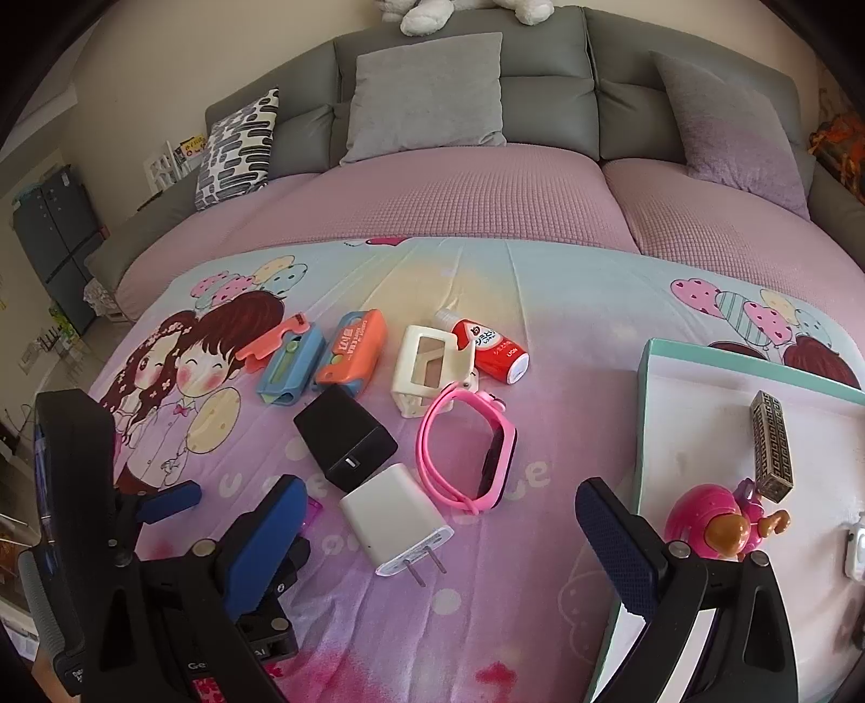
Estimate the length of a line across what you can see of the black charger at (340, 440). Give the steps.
Real size ~ 4.0 cm
Edges: (316, 463), (370, 413)
Apparent size = sqrt((370 - 316)**2 + (463 - 413)**2) = 74 px
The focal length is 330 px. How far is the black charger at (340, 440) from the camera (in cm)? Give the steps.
Distance from the camera = focal length * real size / apparent size = 330 * 4.0 / 74 = 17.8 cm
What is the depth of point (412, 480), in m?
0.156
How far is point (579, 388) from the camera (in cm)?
19.2
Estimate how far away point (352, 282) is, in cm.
29.9
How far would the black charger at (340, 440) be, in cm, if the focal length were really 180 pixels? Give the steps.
Distance from the camera = focal length * real size / apparent size = 180 * 4.0 / 74 = 9.7 cm
